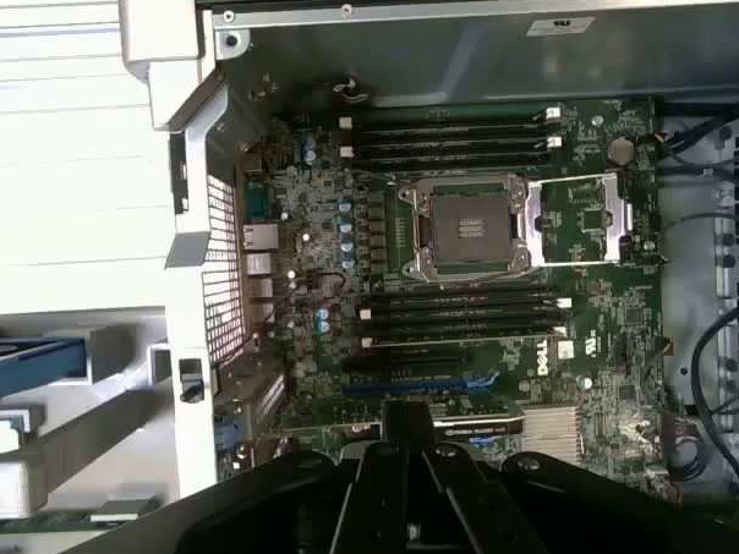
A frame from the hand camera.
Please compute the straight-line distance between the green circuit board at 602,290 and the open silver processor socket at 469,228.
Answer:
roughly 111 mm
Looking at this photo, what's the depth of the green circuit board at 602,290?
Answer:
roughly 358 mm
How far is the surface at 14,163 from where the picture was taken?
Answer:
roughly 374 mm
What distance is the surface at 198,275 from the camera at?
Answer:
roughly 207 mm
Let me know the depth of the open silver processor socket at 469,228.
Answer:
roughly 355 mm
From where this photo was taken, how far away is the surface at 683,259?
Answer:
roughly 371 mm
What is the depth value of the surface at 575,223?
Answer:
roughly 358 mm
